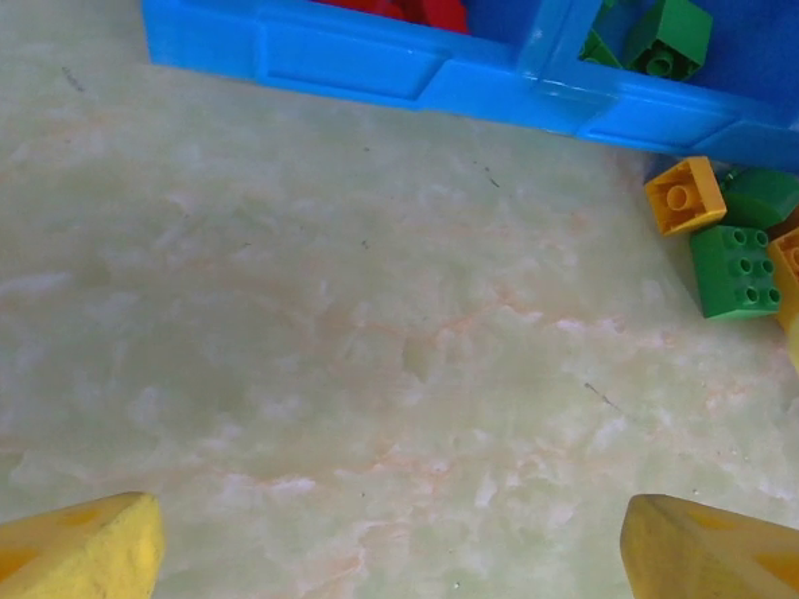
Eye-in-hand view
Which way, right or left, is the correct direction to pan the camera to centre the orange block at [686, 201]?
right
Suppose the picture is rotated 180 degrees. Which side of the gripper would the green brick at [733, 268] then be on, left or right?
left
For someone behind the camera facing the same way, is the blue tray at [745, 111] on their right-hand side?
yes
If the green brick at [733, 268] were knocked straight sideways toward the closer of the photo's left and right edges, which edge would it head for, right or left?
right
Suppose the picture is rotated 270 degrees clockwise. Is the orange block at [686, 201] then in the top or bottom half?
top
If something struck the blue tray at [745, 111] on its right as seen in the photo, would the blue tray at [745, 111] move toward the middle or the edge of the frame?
the middle
